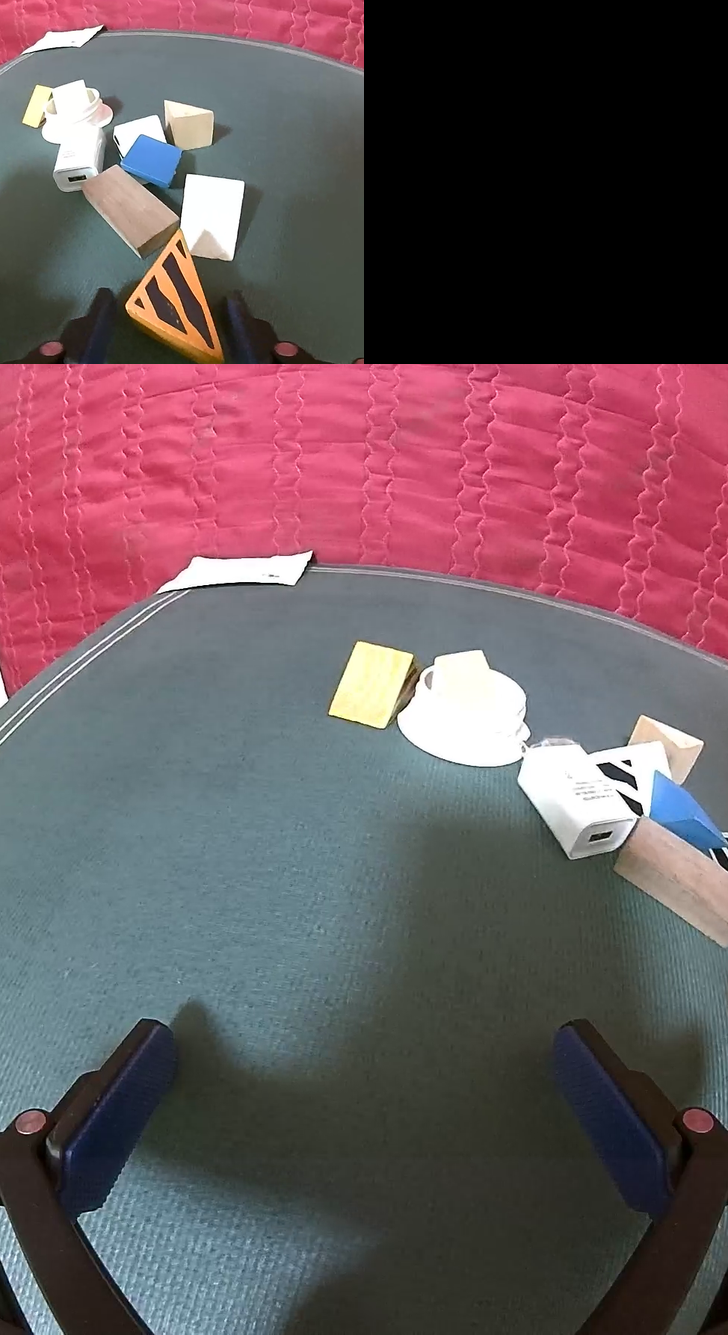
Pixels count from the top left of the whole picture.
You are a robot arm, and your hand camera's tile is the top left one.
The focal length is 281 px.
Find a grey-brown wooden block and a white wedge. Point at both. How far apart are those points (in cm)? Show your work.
Grey-brown wooden block: pixel (129, 213), depth ~ 14.8 cm
White wedge: pixel (214, 213), depth ~ 14.3 cm
Offset across the image ~ 4.4 cm
Depth offset = 14.8 - 14.3 = 0.5 cm
Distance = sqrt(offset across the image**2 + depth offset**2) = sqrt(4.4**2 + 0.5**2) = 4.4 cm
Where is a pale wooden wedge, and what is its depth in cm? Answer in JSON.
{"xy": [189, 122], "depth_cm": 18.1}
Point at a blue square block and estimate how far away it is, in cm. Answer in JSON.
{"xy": [152, 160], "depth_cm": 16.3}
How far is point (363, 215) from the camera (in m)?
0.157
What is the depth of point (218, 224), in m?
0.142
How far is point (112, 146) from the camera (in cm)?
20.7
